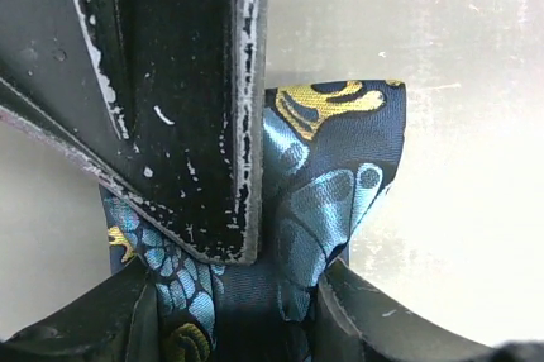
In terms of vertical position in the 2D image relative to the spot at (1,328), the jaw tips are further up.
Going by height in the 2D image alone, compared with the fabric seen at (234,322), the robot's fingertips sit higher.
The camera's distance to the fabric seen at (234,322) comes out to 12 centimetres.
